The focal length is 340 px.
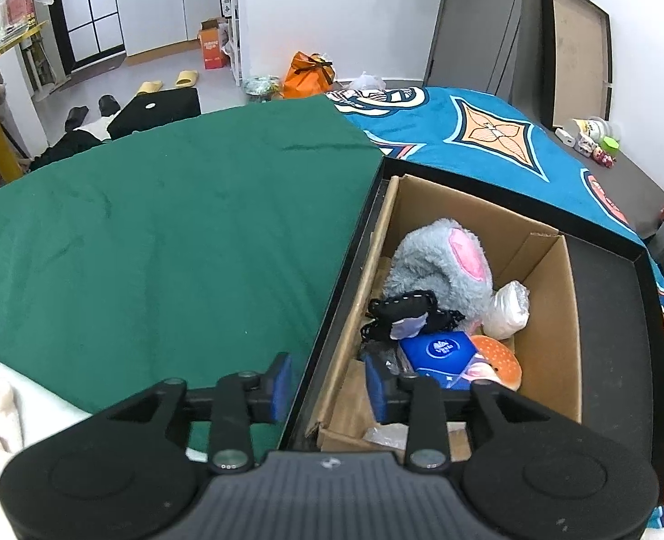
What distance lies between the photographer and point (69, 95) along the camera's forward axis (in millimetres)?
1672

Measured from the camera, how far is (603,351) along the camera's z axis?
0.271 m

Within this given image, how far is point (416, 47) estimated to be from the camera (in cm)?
138.4

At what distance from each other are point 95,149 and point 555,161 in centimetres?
79.1

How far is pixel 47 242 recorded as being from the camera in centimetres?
32.7

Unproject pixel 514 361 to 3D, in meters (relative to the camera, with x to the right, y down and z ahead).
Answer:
(0.143, 0.070, 0.228)

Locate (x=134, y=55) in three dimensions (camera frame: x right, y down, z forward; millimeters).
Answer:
(-1481, -1627, 1824)

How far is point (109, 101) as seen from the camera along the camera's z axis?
4.379 feet

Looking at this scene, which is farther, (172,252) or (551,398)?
(172,252)

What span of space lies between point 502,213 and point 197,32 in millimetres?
2574

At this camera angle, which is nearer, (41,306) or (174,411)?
(174,411)

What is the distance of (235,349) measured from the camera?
0.886 ft

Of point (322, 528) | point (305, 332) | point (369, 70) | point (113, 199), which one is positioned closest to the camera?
point (322, 528)

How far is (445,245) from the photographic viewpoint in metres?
0.226

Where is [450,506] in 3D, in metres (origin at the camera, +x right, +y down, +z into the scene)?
(0.020, 0.040, 0.044)

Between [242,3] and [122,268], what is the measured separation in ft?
4.406

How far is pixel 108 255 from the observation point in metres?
0.321

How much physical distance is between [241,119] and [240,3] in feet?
3.538

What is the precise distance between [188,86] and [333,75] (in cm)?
84.0

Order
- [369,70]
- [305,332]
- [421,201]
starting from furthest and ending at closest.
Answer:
[369,70], [305,332], [421,201]

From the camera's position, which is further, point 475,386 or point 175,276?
point 175,276

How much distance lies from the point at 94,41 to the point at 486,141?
319.3cm

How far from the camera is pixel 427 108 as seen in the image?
0.534 metres
